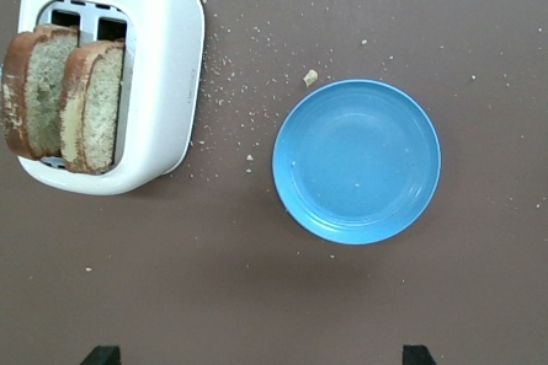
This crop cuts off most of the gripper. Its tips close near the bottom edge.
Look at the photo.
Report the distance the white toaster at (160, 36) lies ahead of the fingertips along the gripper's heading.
Approximately 26.9 cm.
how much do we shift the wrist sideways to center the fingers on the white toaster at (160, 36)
For the white toaster at (160, 36): 10.7 cm left.
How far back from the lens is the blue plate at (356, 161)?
Roughly 58.2 cm.
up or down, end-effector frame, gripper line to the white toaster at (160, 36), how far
The white toaster at (160, 36) is 16.2 cm up.
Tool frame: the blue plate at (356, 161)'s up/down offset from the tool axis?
4.3 cm up in the wrist view.
